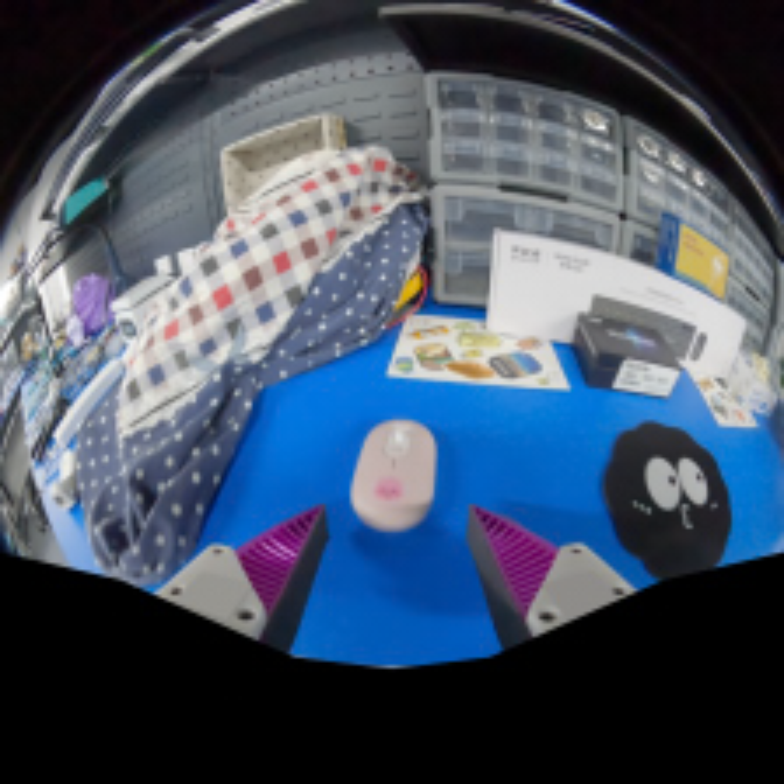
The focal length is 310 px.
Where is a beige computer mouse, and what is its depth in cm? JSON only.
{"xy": [393, 484], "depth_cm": 20.4}
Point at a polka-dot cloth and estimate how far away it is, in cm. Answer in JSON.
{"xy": [148, 495], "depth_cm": 19.1}
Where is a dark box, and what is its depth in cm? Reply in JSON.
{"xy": [610, 355], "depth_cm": 28.0}
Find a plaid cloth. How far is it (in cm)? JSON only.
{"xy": [243, 288], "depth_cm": 27.3}
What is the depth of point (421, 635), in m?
0.144
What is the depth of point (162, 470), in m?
0.208
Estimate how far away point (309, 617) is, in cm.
15.4
